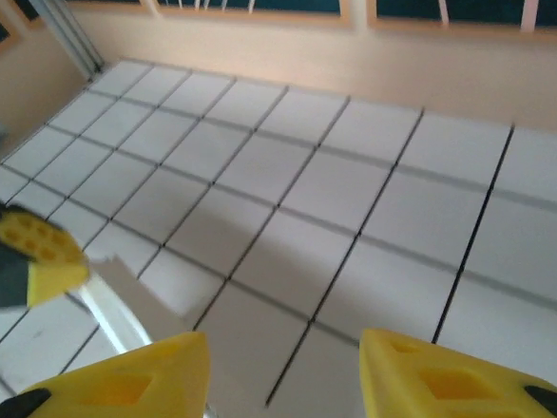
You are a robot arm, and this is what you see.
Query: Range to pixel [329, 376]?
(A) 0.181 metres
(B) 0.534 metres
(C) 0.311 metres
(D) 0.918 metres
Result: C
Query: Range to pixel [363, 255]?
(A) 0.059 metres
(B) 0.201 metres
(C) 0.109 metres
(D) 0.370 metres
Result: D
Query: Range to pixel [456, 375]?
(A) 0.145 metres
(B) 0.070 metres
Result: B
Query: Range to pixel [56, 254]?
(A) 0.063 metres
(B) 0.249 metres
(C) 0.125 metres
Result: B
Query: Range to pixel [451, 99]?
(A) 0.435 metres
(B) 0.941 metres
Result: A
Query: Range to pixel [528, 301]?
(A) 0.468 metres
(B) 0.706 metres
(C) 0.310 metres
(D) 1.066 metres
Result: C
